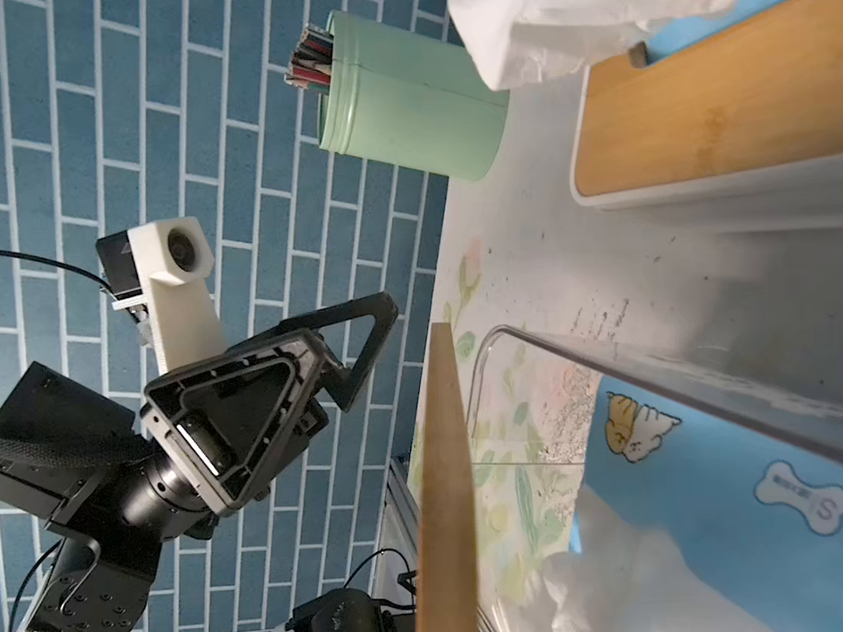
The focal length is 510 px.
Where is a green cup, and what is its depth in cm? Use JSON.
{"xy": [410, 110], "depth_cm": 43.6}
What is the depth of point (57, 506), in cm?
30.5
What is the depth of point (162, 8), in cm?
53.0
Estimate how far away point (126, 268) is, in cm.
25.4
